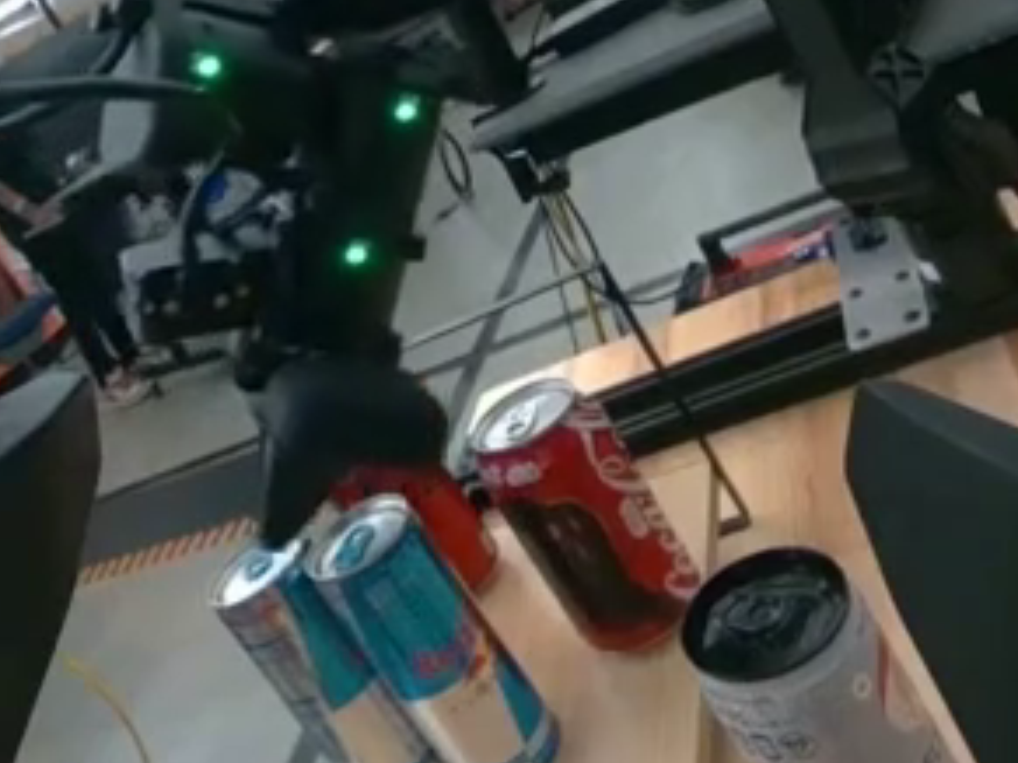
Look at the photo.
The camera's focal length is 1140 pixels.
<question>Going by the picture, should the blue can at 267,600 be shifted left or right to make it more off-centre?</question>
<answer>left</answer>
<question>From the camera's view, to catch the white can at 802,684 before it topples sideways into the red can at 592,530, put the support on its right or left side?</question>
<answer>left</answer>
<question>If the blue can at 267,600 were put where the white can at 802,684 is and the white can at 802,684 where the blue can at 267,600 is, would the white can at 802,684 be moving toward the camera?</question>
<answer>no</answer>
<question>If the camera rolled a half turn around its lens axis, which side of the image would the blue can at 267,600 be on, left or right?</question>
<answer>right</answer>
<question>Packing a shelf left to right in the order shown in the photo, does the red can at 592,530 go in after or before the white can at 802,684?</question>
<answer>before</answer>
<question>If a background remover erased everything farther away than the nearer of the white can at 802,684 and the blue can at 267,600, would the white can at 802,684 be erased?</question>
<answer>no</answer>
